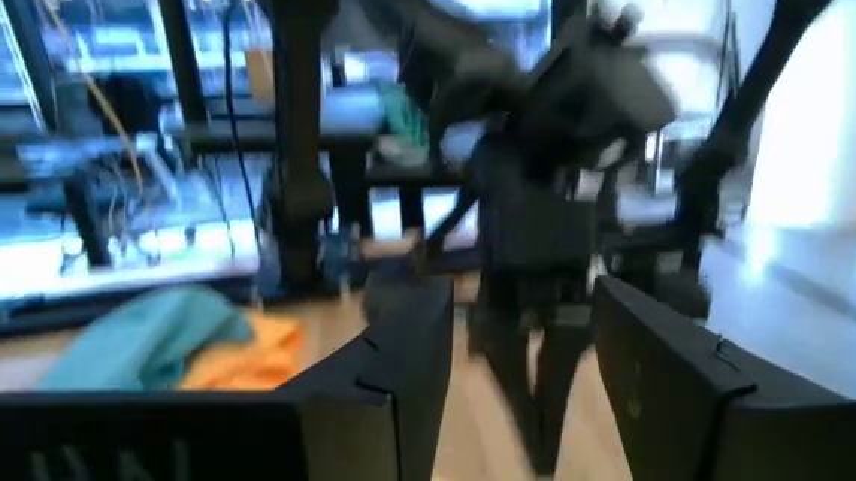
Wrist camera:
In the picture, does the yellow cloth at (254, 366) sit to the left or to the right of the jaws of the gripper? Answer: left
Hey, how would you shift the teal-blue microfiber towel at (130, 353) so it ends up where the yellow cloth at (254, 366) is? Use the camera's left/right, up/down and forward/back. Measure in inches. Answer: right 2.9; down 1.2; forward 2.5
